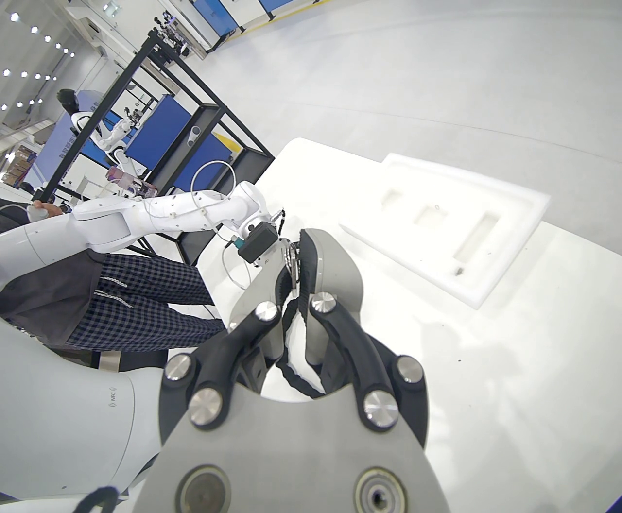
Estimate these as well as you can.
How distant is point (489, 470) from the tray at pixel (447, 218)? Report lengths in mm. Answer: 375 millimetres
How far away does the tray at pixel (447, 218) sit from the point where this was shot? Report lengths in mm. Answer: 403 millimetres
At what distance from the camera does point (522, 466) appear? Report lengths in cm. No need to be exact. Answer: 25 centimetres
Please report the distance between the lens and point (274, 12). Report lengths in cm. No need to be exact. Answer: 403 centimetres
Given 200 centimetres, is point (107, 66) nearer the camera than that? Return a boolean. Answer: false
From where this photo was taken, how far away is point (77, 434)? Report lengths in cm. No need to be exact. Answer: 31 centimetres
